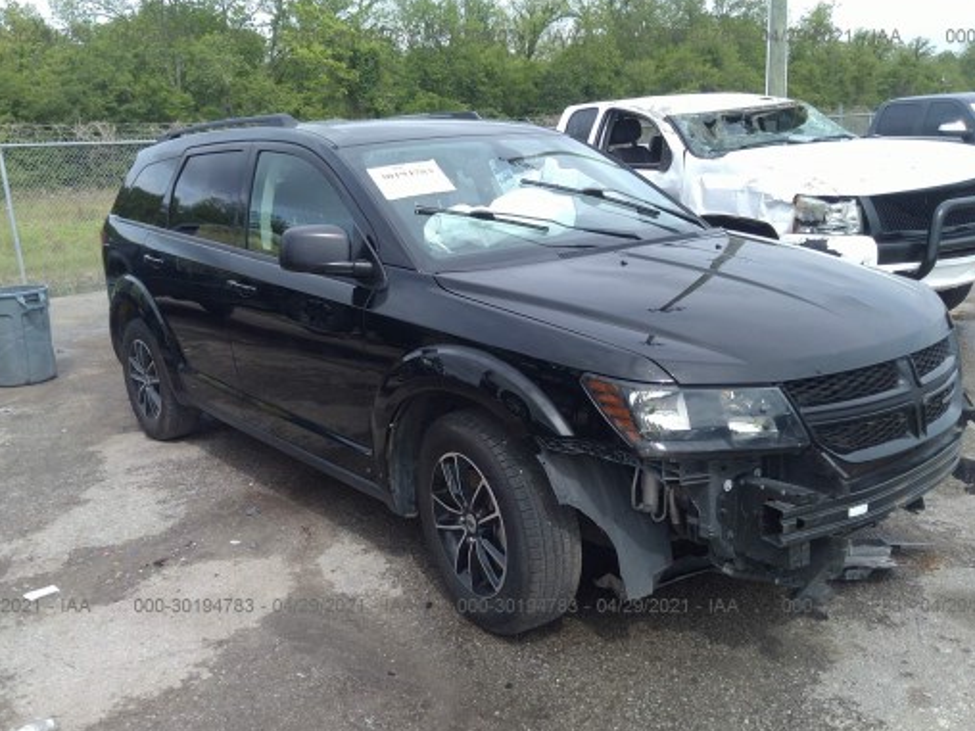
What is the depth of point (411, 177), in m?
4.19
